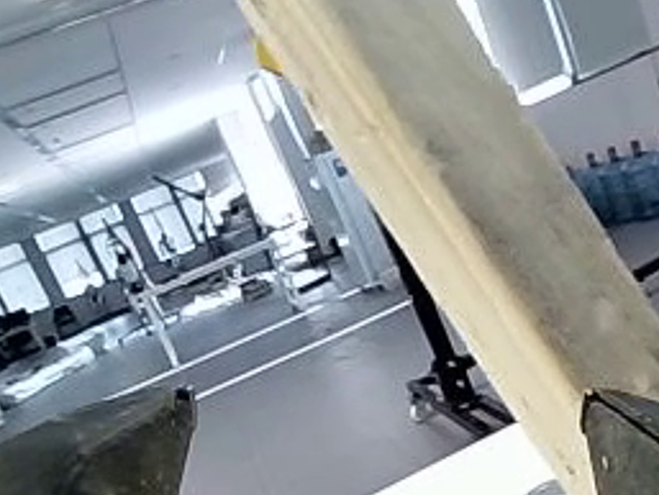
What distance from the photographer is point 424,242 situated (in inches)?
4.86

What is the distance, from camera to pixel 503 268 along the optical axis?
0.362 feet

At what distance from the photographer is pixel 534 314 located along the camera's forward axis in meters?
0.109

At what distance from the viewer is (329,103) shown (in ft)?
0.418

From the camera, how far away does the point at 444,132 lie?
0.375 ft

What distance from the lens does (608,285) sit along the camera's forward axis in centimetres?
11.2

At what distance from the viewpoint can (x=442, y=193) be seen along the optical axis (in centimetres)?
11.2

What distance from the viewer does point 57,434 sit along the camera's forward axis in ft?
0.248

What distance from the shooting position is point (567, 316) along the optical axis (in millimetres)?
110
